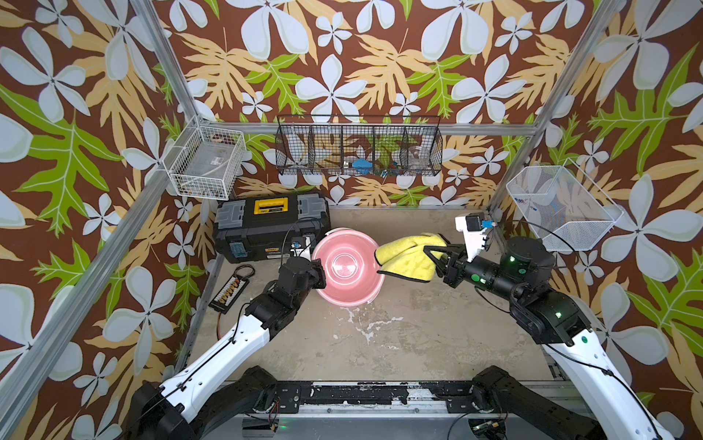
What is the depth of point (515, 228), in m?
1.12
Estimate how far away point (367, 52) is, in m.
0.78
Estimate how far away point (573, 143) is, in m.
0.81
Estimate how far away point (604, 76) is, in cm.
71.7
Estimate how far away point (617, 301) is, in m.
0.66
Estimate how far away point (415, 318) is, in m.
0.91
